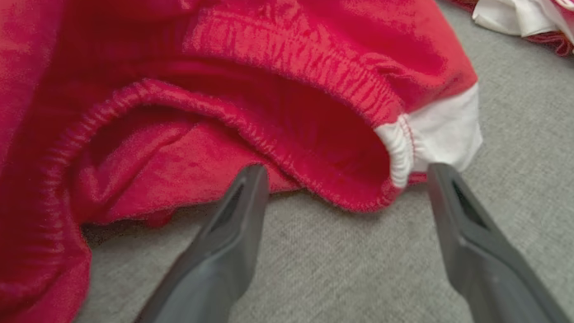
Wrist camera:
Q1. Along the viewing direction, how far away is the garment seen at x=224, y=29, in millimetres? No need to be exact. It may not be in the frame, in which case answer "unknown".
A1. 140

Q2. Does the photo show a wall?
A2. no

